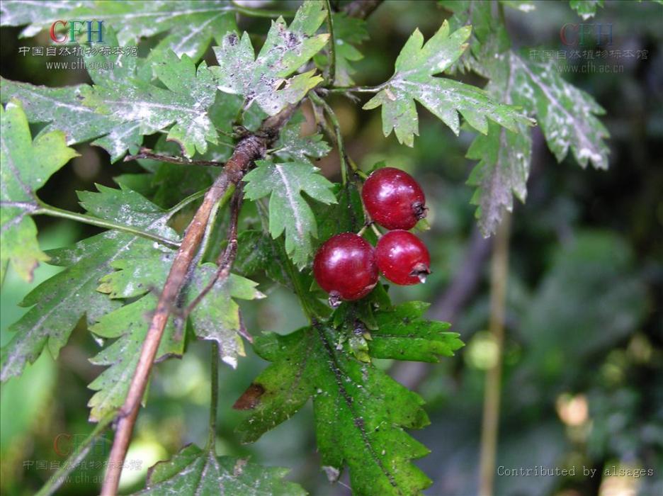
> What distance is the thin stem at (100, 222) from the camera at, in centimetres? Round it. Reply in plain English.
Along the camera's viewing axis, the thin stem at (100, 222) is 14cm out.
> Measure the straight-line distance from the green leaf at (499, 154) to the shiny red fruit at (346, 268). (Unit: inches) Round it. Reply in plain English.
Taking depth into account, the green leaf at (499, 154) and the shiny red fruit at (346, 268) are 2in apart.
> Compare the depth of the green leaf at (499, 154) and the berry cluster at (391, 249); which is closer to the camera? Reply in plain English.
Depth-wise, of the green leaf at (499, 154) and the berry cluster at (391, 249), the nearer is the berry cluster.
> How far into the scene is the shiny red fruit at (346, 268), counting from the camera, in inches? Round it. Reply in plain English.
The distance between the lens and the shiny red fruit at (346, 268) is 5in.
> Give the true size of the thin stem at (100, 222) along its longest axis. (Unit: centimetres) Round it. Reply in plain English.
Measured end to end, the thin stem at (100, 222) is approximately 2cm.
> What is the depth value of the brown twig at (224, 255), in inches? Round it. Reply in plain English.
Measured from the camera, the brown twig at (224, 255) is 5in away.
